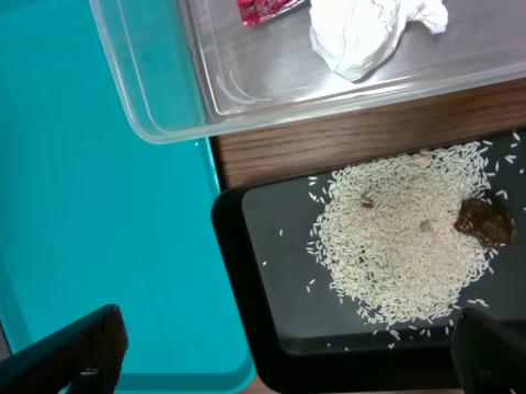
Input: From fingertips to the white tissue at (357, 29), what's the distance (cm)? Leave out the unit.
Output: 18.7
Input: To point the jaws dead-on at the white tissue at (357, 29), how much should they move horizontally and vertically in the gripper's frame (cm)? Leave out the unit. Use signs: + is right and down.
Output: [4.2, -7.4]
